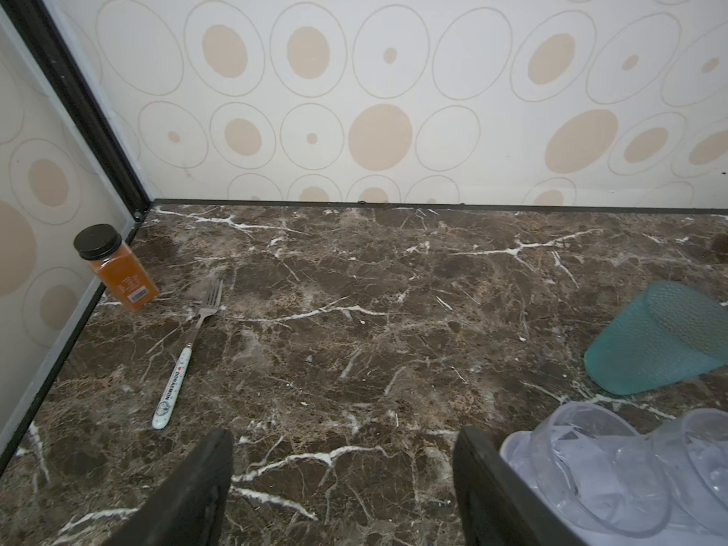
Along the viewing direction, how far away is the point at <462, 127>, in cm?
~51 centimetres
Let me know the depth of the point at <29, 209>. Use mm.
~356 millimetres
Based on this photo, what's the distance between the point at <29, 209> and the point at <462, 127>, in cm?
~62 centimetres
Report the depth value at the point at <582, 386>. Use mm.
~383 millimetres
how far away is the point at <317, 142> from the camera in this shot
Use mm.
~503 millimetres
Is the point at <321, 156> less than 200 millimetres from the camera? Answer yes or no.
no
